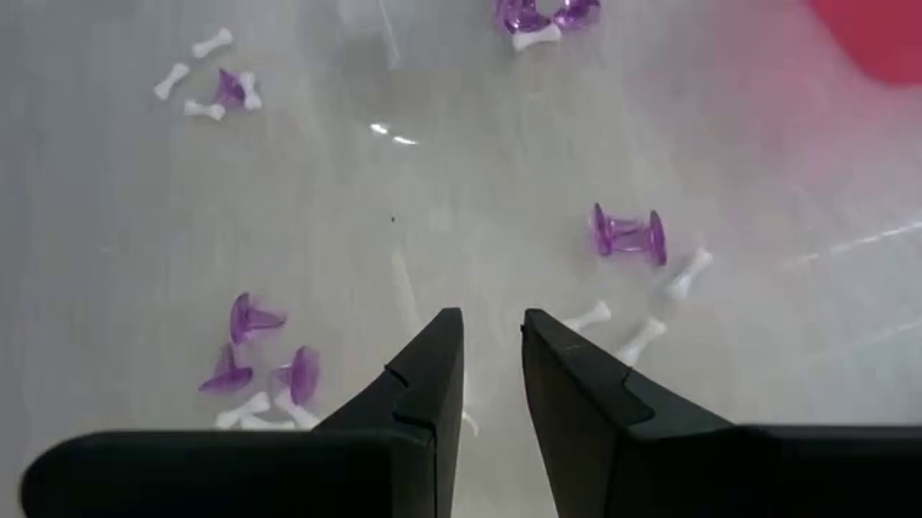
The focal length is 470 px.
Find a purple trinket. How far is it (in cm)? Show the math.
Position in the image: (625, 229)
Edge pixels: (593, 230), (664, 239)
Span in the image = √((664 - 593)² + (239 - 230)²) = 72 px
True span ≈ 3.0 cm
Distance = focal length · true span / span in the image = 470 · 3.0 / 72 = 19.6 cm
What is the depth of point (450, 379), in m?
0.073
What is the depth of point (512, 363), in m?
0.196
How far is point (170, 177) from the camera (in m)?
0.254
